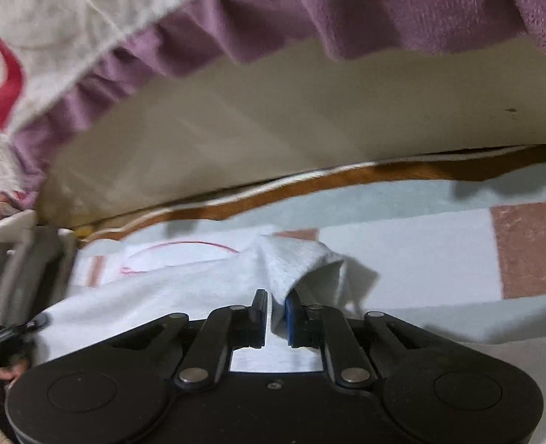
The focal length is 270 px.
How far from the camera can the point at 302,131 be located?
20.6 centimetres

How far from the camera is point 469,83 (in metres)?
0.122

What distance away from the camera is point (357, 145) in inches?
8.05

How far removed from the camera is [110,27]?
0.125 metres

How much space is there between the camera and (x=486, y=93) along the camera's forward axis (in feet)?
0.399

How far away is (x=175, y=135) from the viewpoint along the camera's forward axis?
0.783 feet

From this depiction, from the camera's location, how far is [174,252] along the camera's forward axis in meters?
0.312

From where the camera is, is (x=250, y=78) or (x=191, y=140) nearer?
(x=250, y=78)

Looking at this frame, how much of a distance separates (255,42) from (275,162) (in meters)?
0.137

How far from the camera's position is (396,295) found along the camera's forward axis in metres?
0.160

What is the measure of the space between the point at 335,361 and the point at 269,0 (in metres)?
0.132

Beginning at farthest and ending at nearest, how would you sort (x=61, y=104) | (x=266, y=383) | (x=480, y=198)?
(x=61, y=104), (x=480, y=198), (x=266, y=383)

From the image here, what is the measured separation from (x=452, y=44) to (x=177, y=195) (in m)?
0.342

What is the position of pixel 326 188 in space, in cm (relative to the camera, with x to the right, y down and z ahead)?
(4.6, -2.9, 23.3)

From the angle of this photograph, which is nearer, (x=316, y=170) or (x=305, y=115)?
(x=305, y=115)

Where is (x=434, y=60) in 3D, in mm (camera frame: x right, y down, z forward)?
(95, -97, 119)

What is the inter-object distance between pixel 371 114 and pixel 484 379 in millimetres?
174
